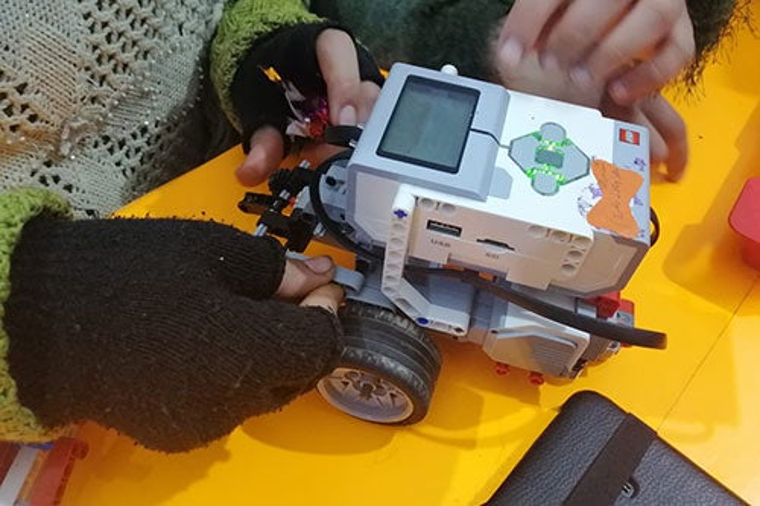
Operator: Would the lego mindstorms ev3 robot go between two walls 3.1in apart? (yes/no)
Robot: no
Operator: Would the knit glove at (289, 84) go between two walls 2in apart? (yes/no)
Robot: no
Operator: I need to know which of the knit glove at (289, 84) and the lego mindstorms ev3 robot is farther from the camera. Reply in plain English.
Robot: I'd go with the knit glove.
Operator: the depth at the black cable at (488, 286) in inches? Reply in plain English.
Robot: 20.8in, roughly.
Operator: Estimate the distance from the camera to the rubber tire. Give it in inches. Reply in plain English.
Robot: It's 20.7in away.
